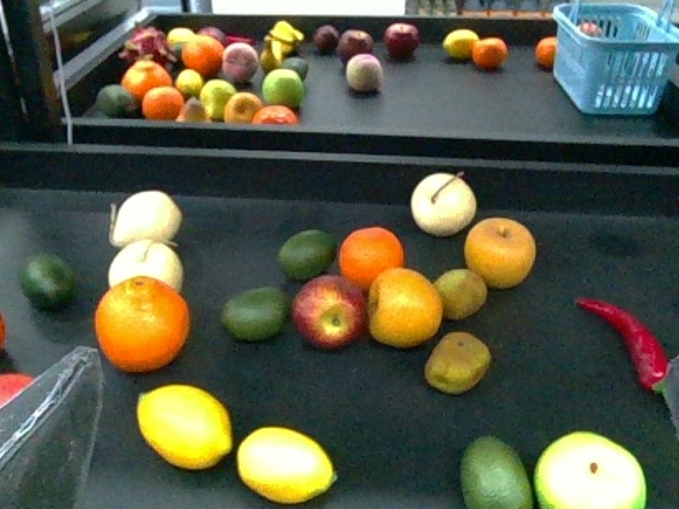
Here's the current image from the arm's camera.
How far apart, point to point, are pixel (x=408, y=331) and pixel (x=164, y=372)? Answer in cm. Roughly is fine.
roughly 27 centimetres
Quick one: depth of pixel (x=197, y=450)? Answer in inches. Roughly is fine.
23 inches, roughly.
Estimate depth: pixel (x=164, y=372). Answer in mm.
About 706 millimetres.
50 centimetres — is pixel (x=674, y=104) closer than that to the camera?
no
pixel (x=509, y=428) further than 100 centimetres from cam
no
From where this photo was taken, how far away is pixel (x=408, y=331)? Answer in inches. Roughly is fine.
The camera is 28 inches from pixel (x=408, y=331).
